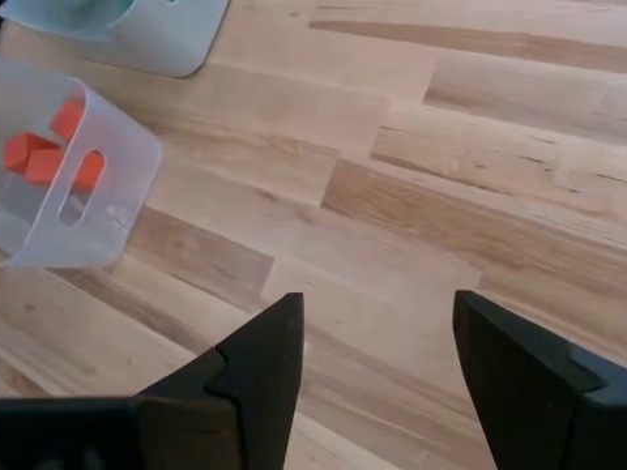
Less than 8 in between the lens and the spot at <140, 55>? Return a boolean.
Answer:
False
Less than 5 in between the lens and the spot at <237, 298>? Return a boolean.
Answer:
False
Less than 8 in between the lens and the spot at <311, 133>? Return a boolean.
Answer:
False
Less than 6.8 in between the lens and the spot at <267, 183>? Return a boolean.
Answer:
False
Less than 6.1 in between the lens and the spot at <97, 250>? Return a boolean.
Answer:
False
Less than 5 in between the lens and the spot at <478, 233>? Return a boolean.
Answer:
False
